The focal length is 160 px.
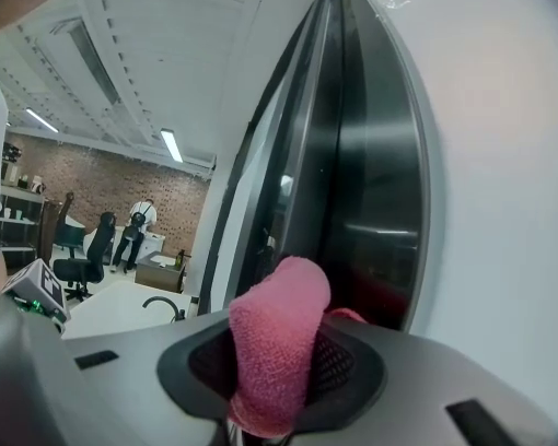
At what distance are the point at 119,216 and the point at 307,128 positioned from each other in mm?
4851

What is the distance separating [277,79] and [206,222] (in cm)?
222.1

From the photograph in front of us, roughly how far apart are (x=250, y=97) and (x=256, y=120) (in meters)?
0.31

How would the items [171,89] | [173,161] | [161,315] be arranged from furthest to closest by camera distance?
[173,161] > [171,89] > [161,315]

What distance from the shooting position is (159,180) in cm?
347.1

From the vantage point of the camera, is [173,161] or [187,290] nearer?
[187,290]

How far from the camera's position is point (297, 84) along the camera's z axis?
0.20 metres

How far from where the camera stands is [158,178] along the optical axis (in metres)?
3.46

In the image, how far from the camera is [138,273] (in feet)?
4.43

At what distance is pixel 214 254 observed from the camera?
175.3cm

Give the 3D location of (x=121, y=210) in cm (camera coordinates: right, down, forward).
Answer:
(-379.3, -31.2, 309.6)

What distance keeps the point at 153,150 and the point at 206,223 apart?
2.40 meters

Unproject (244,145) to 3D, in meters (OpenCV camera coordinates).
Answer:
(-0.414, -0.942, 1.899)

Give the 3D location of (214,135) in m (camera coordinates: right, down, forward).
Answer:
(-1.082, -1.510, 2.540)

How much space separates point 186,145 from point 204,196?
1.27 m

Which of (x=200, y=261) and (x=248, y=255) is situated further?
(x=200, y=261)

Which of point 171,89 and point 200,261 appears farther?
point 200,261

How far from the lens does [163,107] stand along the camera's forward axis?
77.60 inches

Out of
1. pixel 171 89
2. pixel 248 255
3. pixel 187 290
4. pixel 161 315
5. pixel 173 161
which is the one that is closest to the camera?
pixel 248 255

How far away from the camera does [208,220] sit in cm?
259.7

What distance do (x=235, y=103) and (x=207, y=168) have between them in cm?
245.2

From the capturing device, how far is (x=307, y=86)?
6.61 inches

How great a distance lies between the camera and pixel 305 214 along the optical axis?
0.14 metres
